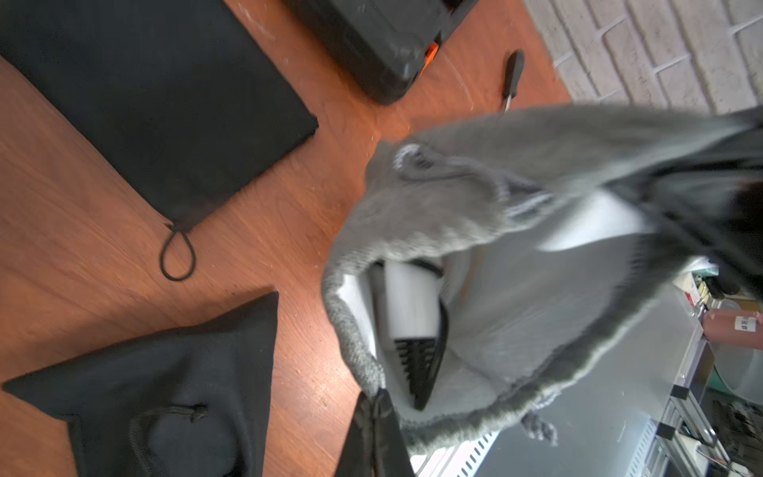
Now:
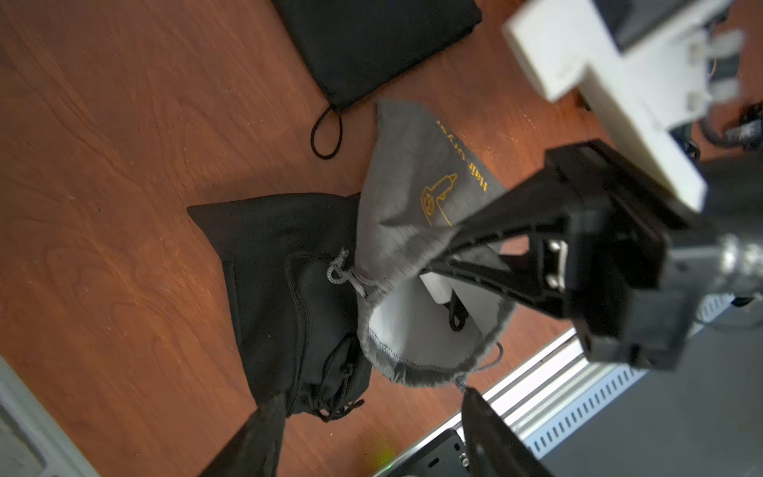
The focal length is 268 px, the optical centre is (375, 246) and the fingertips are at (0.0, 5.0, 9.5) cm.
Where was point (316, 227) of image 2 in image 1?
[173, 372]
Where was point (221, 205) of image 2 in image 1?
[48, 371]
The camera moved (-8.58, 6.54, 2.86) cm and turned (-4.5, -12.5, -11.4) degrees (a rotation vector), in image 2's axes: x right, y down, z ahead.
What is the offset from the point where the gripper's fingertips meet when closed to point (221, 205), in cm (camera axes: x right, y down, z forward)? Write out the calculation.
In image 1: (48, 371)
Lens distortion: small, but non-square pixels can throw off triangulation
Depth by eye ≈ 26.2 cm
Right of the camera ≈ -15.0 cm
Down from the camera ≈ -3.7 cm
From the fingertips = (right, down, depth) - fingertips = (-15.0, -3.7, 26.2) - (0.0, 5.0, 9.5) = (-15.0, -8.7, 16.7) cm
Would closing now pinch that exact spot? no
